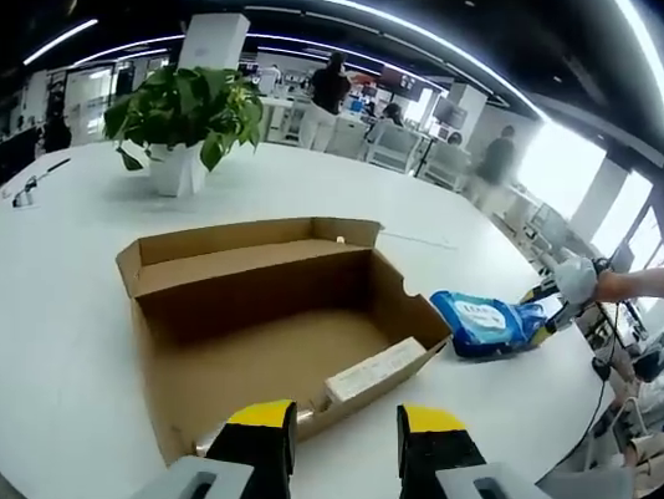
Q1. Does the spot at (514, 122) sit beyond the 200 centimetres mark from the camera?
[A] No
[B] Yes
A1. [B] Yes

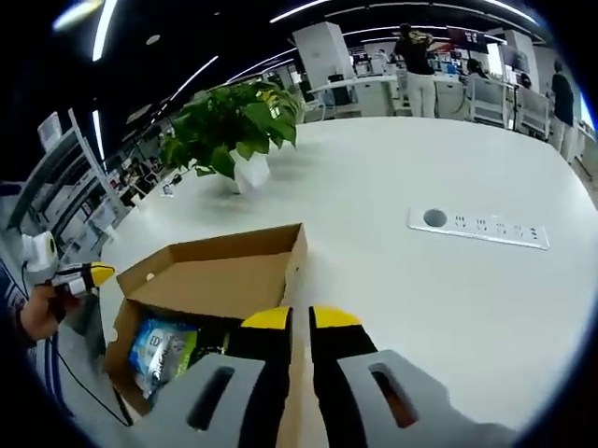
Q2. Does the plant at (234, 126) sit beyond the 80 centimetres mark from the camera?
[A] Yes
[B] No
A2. [B] No

